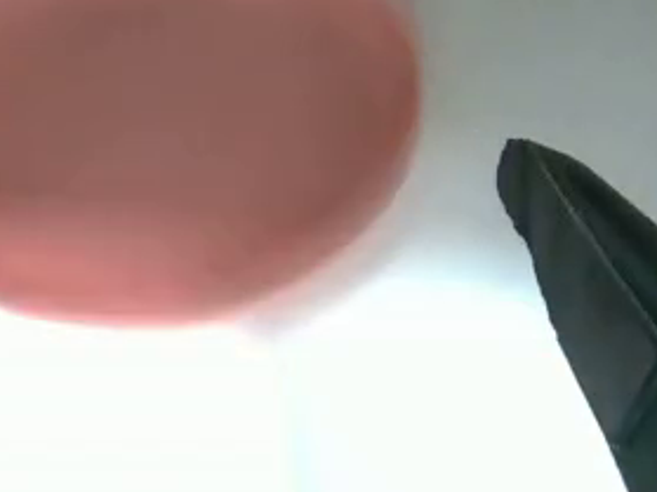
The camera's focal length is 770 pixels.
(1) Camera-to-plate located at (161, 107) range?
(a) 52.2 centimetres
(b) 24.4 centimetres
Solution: b
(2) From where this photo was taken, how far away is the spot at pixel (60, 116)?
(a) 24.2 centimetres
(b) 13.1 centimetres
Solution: a
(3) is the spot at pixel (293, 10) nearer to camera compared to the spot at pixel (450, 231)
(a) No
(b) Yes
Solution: a
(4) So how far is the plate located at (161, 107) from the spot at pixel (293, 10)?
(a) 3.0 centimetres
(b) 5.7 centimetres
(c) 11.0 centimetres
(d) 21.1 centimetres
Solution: b
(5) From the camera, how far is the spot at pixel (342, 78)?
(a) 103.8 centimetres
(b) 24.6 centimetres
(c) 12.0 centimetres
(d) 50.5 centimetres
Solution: b
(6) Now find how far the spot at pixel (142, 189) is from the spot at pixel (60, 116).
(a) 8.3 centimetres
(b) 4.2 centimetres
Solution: b
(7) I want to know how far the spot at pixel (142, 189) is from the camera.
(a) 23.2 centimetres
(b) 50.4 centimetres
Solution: a
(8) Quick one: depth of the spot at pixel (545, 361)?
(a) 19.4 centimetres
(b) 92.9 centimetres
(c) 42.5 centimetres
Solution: a
